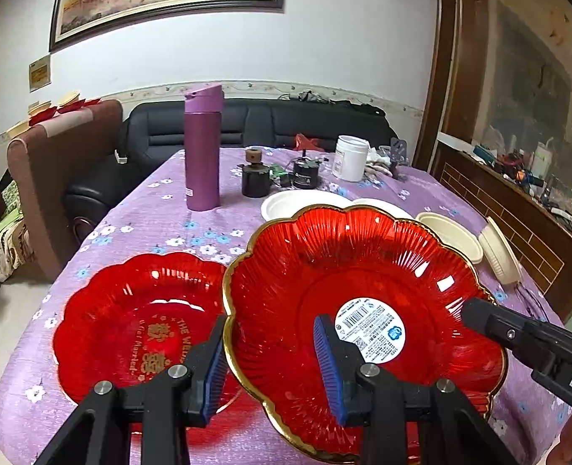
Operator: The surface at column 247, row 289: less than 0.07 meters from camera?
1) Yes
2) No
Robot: 2
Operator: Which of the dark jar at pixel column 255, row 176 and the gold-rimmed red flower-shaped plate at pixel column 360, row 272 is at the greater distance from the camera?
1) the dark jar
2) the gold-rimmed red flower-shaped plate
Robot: 1
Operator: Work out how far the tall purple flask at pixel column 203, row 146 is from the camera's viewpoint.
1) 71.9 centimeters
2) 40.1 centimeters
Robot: 2
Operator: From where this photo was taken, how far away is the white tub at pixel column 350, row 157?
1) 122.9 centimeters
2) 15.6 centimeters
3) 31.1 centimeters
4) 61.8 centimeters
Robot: 4
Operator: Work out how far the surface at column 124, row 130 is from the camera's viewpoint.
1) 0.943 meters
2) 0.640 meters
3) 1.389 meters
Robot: 3
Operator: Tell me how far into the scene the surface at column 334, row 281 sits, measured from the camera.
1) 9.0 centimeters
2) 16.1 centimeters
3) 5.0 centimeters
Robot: 2
